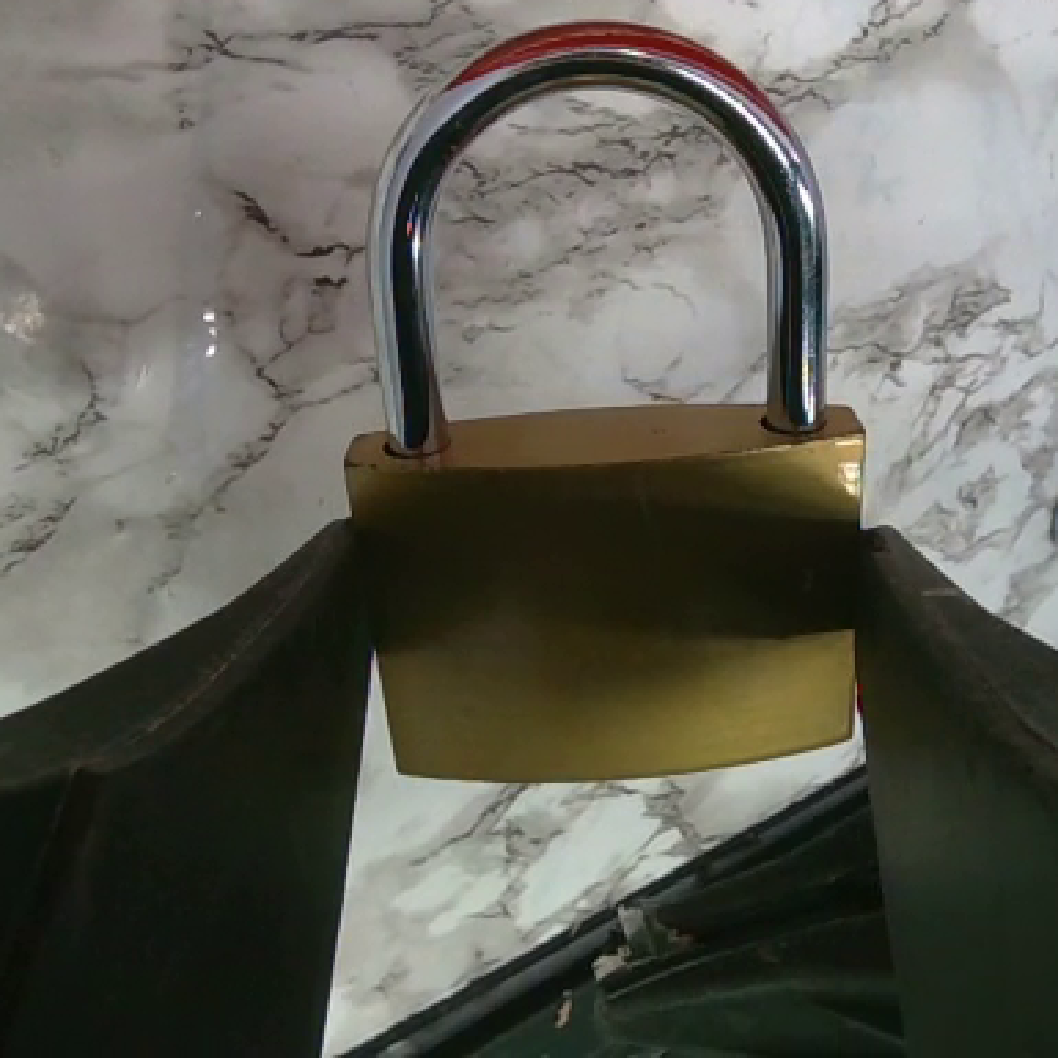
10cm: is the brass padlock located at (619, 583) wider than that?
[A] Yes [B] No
B
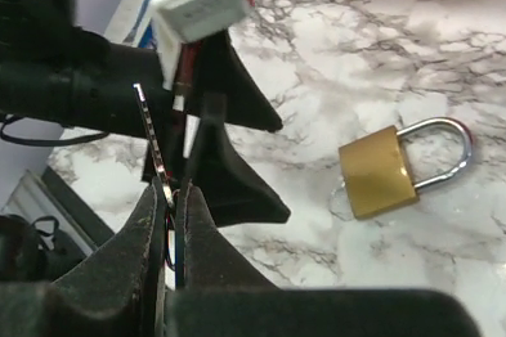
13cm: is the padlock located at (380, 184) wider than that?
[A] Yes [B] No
B
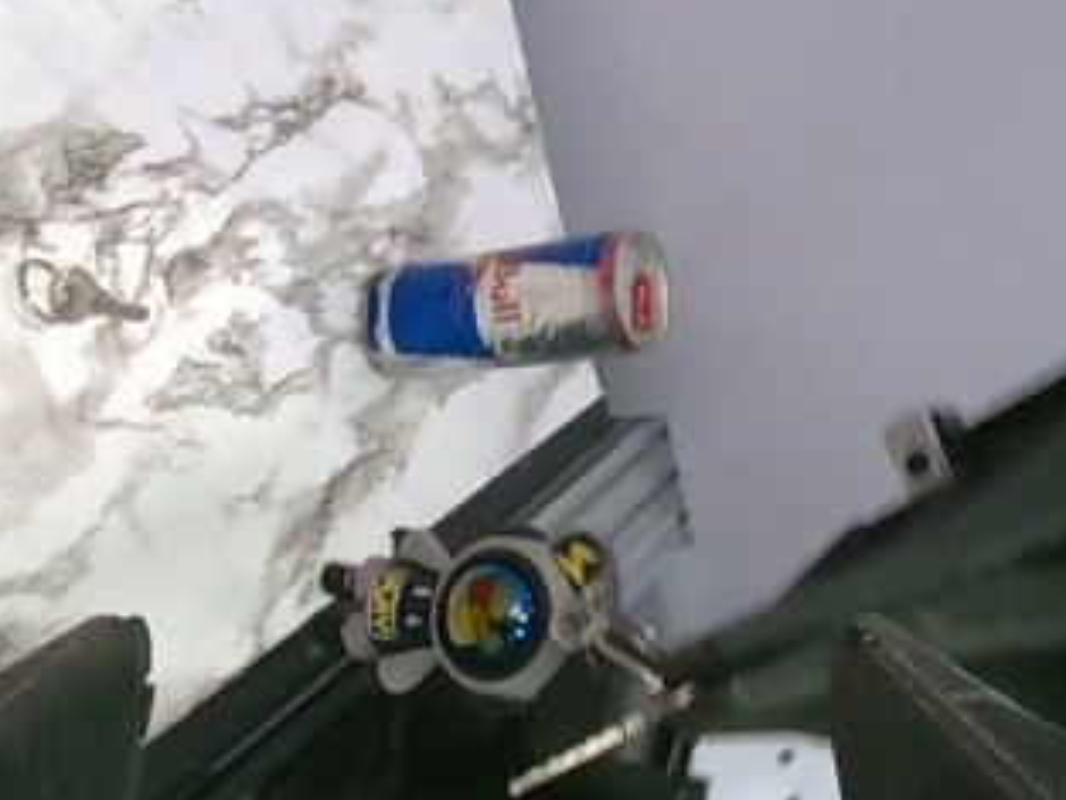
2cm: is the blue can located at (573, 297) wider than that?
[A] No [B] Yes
B
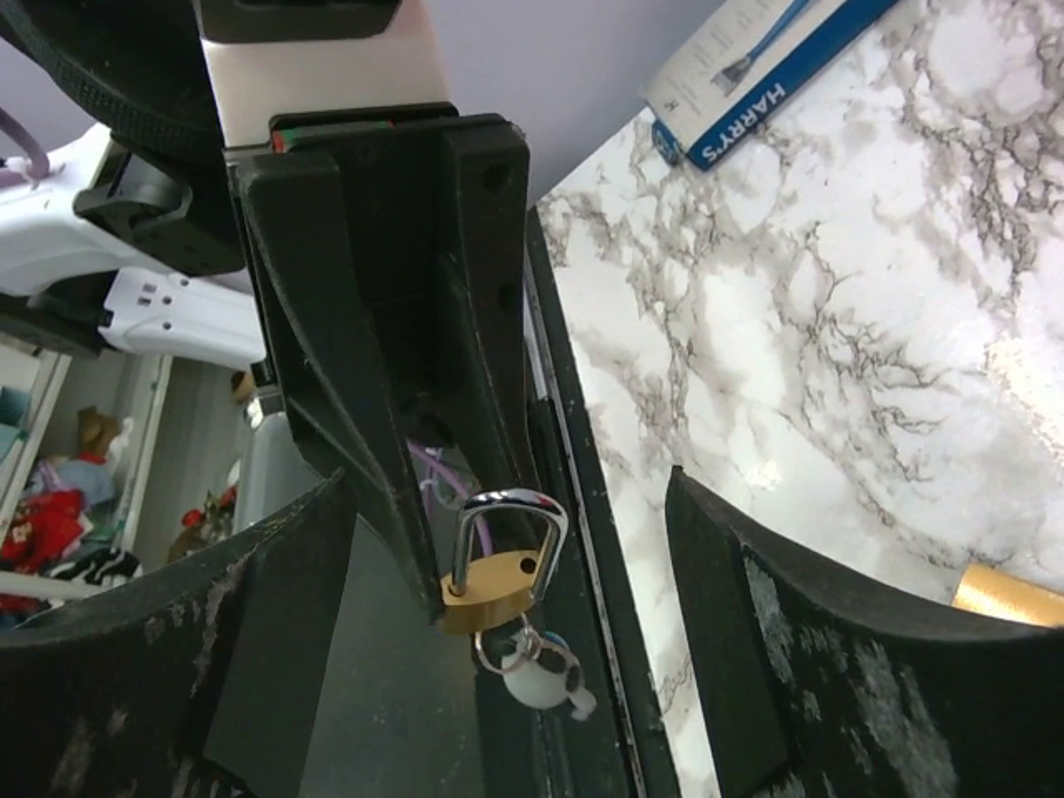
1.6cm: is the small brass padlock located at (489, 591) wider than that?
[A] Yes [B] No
A
